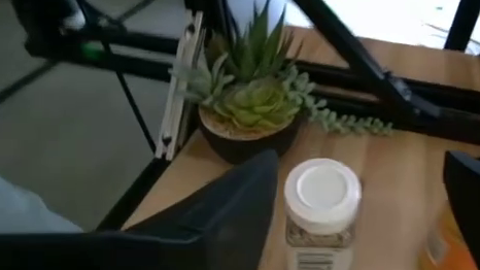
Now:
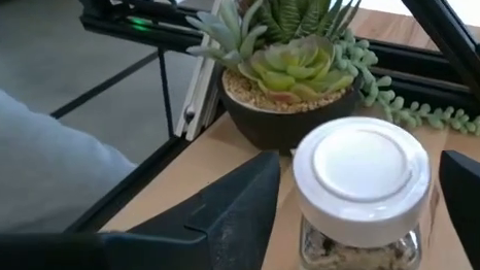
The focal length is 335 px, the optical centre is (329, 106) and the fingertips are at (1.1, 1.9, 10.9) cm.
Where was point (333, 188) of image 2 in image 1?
[307, 204]
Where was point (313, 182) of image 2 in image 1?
[296, 201]
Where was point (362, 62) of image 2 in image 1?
[304, 92]
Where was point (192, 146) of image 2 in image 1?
[172, 164]
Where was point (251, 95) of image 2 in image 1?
[226, 127]
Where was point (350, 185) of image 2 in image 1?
[316, 202]
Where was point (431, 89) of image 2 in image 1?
[355, 103]
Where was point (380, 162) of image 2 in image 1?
[330, 186]
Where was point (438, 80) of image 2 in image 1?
[359, 94]
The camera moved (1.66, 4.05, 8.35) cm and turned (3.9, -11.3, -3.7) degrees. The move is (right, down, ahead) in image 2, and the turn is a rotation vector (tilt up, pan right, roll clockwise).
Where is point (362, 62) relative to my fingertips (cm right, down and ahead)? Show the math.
Same point in image 1: (304, 92)
Lens distortion: small
Corrected for the turn = (304, 92) rotated by (-3.9, 11.3, 3.7) degrees = (371, 115)
Shift in y = 115 - 62 = 53 px
Pixels from centre = 115 - 106 = 9 px
Depth = (focal length * move down - pixels from centre * move ahead) / shift = (335 * 4.05 - 9 * 8.35) / 53 = (1356.75 - 75.15) / 53 = 1281.6 / 53 = 24.2 cm
Right of the camera = (x - centre x) * depth / focal length = (362 - 329) * 24.2 / 335 = 2.4 cm
Down from the camera = (y - centre y) * depth / focal length = (62 - 106) * 24.2 / 335 = -3.2 cm
From the fingertips = (right, down, depth) - fingertips = (2.4, -3.2, 24.2) - (1.1, 1.9, 10.9) = (1.3, -5.1, 13.3) cm
Would the fingertips close on that exact spot? no
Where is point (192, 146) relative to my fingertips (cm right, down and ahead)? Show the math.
Same point in image 1: (172, 164)
Lens distortion: small
Corrected for the turn = (172, 164) rotated by (-3.9, 11.3, 3.7) degrees = (241, 175)
Shift in x = 241 - 192 = 49 px
Pixels from centre = 241 - 329 = -88 px
Depth = (focal length * move right - pixels from centre * move ahead) / shift = (335 * 1.66 - (-88) * 8.35) / 49 = (556.1 - (-734.8)) / 49 = 1290.9 / 49 = 26.3 cm
Right of the camera ≈ -10.9 cm
Down from the camera ≈ 3.2 cm
From the fingertips = (right, down, depth) - fingertips = (-10.9, 3.2, 26.3) - (1.1, 1.9, 10.9) = (-12.0, 1.3, 15.4) cm
Would the fingertips close on that exact spot? no
